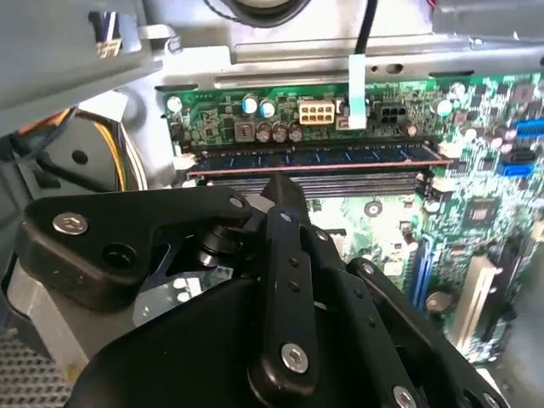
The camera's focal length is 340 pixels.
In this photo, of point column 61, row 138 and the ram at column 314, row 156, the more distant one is point column 61, row 138.
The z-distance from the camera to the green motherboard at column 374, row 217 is 0.222 metres.
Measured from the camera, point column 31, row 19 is 0.089 metres away.
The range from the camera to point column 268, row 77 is 0.190 metres.
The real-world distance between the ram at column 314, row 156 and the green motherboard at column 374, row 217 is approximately 0.071 metres.
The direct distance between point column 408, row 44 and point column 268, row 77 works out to 0.080 metres.
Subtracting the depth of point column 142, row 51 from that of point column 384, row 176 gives 0.038 metres.
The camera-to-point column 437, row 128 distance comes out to 0.193 metres.
